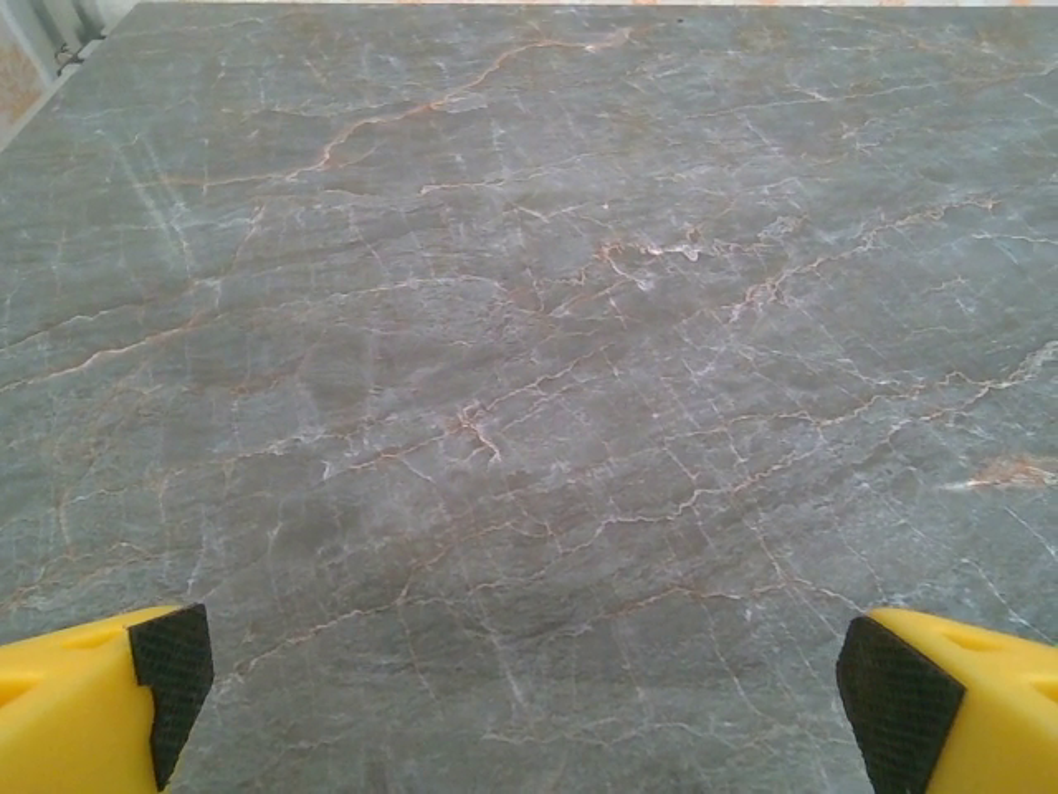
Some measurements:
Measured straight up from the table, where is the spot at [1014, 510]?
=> 0 millimeters
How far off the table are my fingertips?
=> 65 millimeters
